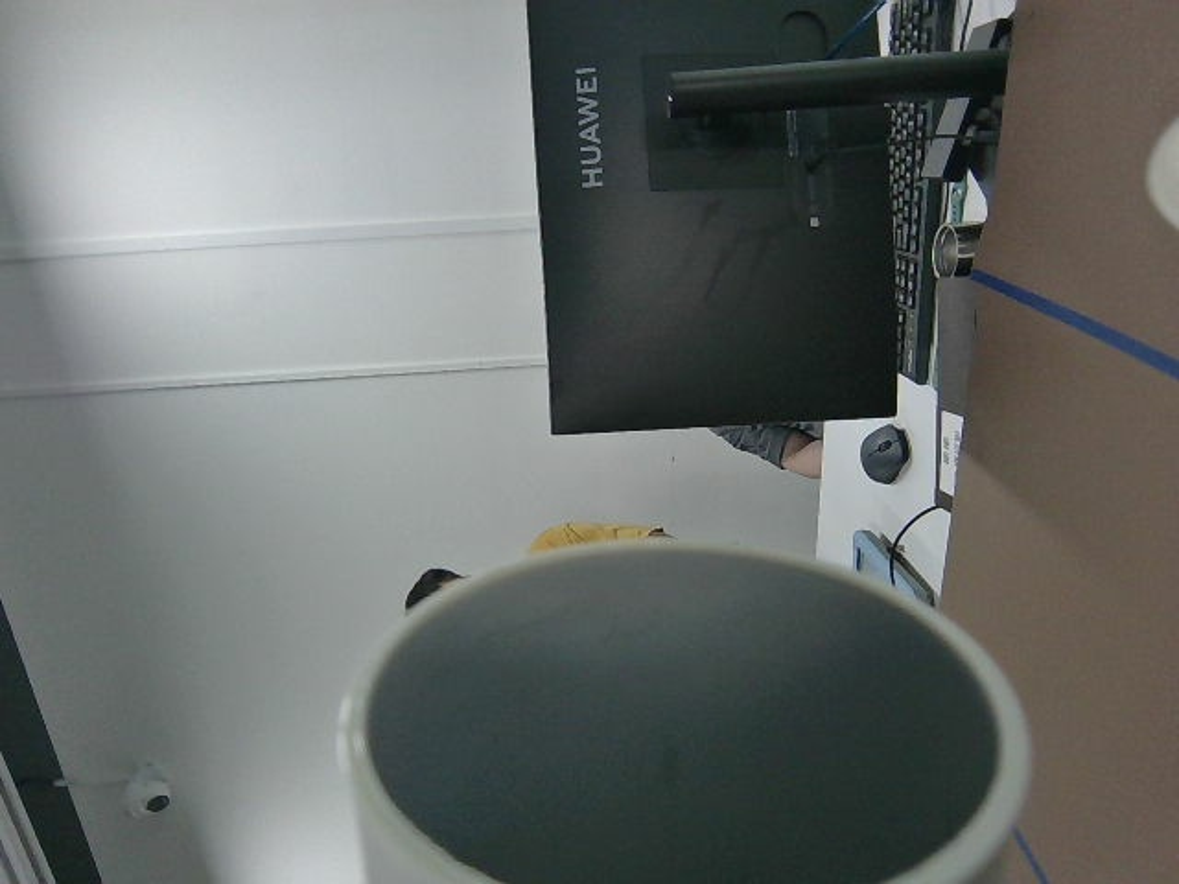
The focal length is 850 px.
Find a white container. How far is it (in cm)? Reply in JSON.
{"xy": [653, 713], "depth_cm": 14.5}
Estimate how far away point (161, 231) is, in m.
2.451
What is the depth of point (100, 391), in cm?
260.7
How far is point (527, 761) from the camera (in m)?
0.140
